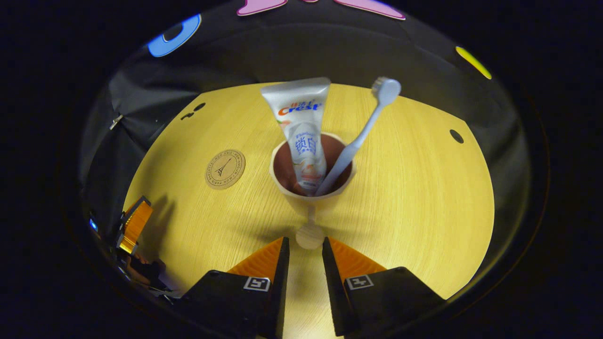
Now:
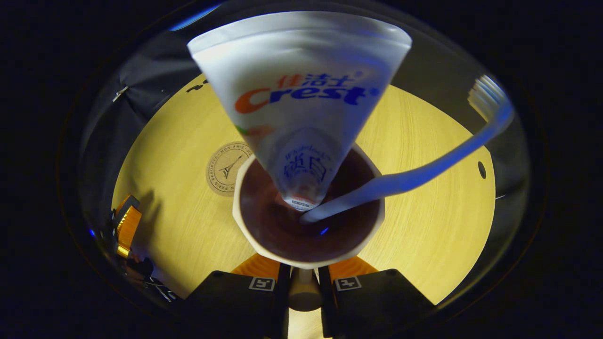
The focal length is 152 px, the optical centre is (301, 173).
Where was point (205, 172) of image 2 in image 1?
[204, 175]
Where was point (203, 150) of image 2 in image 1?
[201, 160]
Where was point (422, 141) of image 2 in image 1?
[379, 122]
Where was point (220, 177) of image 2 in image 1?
[216, 176]
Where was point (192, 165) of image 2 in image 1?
[193, 172]
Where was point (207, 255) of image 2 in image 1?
[206, 243]
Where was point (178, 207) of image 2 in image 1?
[182, 207]
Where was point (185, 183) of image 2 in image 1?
[188, 187]
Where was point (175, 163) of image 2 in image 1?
[179, 174]
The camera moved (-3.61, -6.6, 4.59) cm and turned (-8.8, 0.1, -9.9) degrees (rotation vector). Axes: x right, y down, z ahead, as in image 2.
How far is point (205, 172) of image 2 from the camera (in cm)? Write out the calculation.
Same point in image 1: (204, 175)
Lens distortion: too large to triangulate
Depth: about 20.7 cm
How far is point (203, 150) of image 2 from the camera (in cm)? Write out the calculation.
Same point in image 1: (201, 160)
Lens distortion: too large to triangulate
Depth: about 22.3 cm
